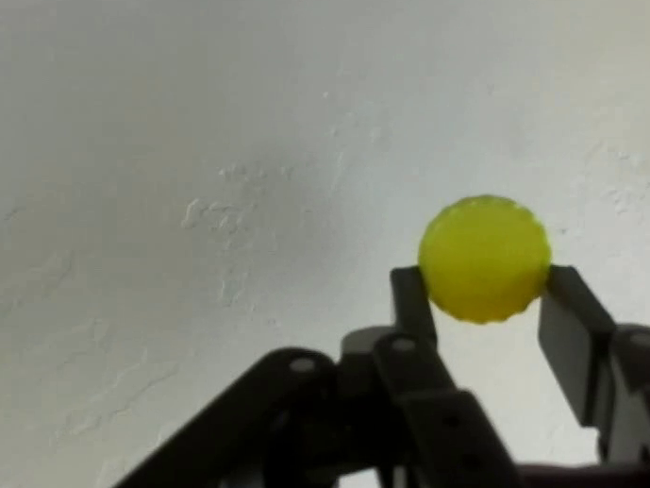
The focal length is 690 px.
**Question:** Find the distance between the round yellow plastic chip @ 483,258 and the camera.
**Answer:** 16.4 centimetres

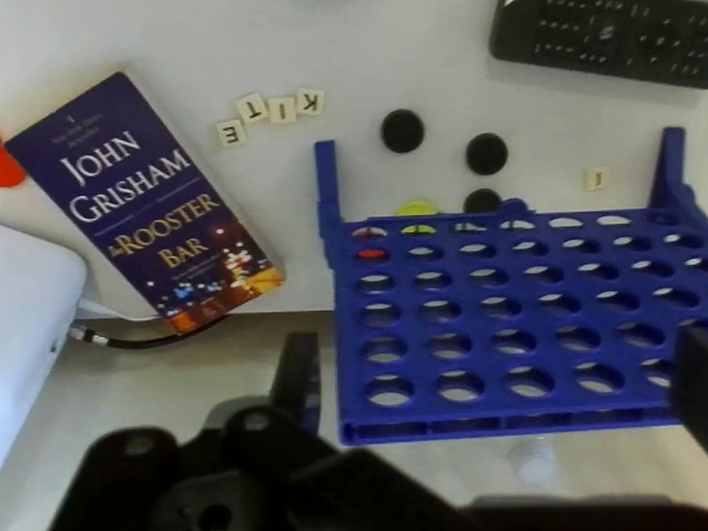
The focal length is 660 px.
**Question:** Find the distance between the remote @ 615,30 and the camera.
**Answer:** 43.5 centimetres

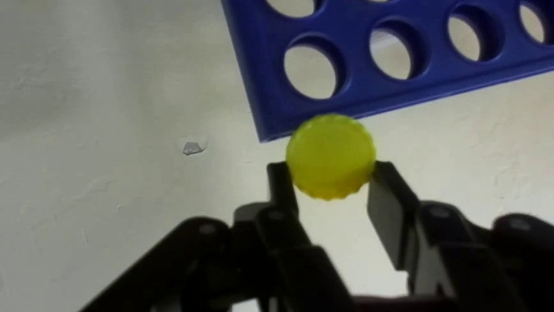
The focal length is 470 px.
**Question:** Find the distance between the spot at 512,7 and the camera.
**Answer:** 19.6 centimetres

